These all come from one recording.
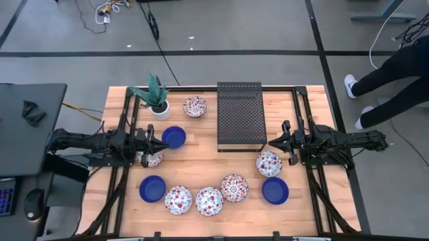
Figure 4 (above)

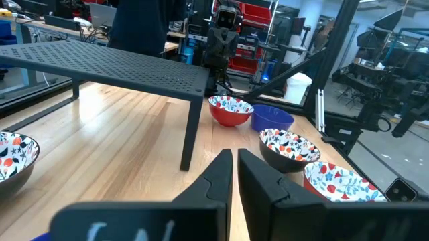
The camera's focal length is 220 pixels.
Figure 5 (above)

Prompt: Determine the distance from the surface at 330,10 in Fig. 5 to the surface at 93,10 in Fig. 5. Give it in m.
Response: The distance of the surface at 330,10 in Fig. 5 from the surface at 93,10 in Fig. 5 is about 3.61 metres.

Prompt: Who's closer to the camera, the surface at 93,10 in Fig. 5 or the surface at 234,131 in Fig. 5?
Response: Comparing the surface at 93,10 in Fig. 5 and the surface at 234,131 in Fig. 5, the smaller distance from the camera belongs to the surface at 234,131 in Fig. 5.

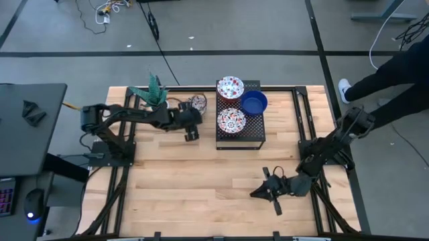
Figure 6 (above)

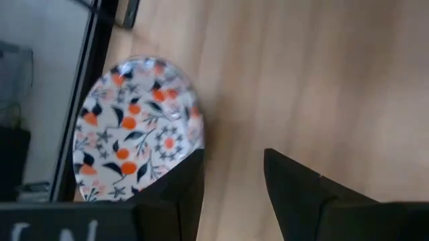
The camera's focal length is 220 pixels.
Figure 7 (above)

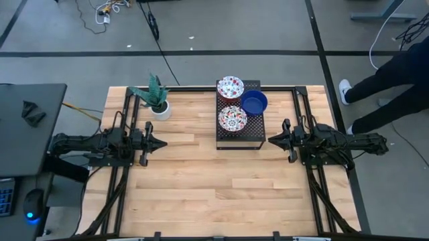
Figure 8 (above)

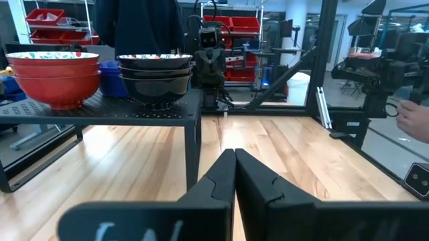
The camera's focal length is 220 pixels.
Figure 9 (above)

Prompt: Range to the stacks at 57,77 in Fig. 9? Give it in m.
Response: The stacks at 57,77 in Fig. 9 lies at roughly 0.30 metres from the camera.

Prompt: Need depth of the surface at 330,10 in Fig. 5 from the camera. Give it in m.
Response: The image puts the surface at 330,10 in Fig. 5 at a depth of 3.67 metres.

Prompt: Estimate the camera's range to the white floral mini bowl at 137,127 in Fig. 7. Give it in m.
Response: The white floral mini bowl at 137,127 in Fig. 7 sits 0.20 metres from the camera.

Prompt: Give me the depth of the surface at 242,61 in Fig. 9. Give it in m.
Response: The camera's distance to the surface at 242,61 in Fig. 9 comes out to 0.62 metres.

